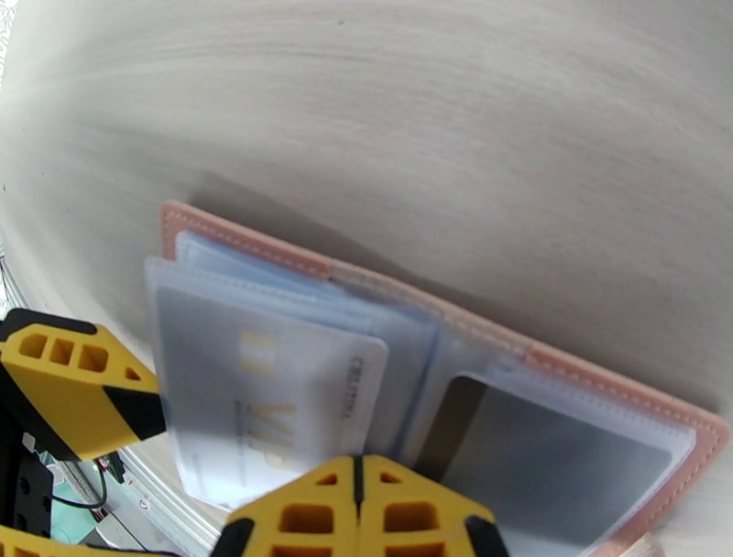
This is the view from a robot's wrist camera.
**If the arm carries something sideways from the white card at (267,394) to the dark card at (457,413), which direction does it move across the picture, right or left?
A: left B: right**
B: right

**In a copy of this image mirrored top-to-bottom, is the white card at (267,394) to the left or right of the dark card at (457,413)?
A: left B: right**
A: left

